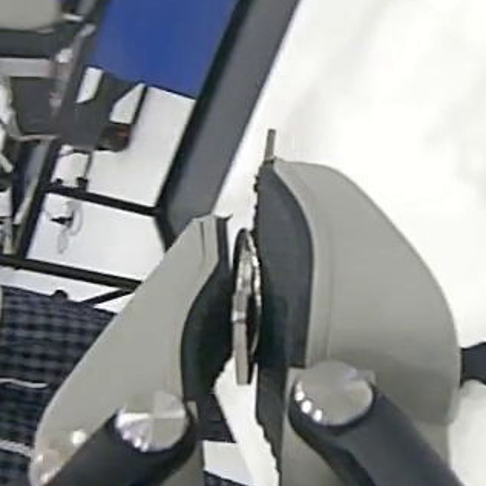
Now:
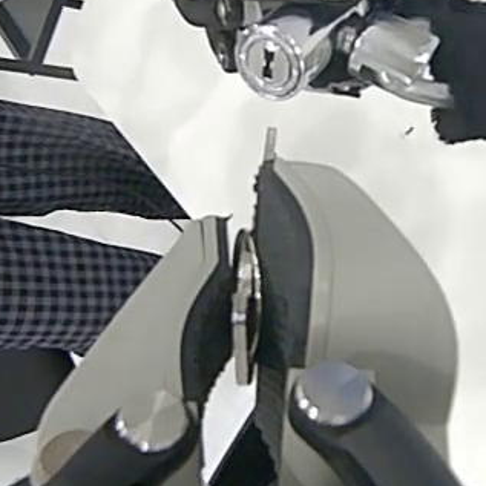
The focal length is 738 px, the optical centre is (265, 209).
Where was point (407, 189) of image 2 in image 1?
out of view
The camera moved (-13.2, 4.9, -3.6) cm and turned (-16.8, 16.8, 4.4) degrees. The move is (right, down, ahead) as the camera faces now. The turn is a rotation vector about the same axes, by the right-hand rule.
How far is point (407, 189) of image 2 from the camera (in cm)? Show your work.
Match in image 1: out of view, so can't triangulate
Depth ≈ 55.8 cm
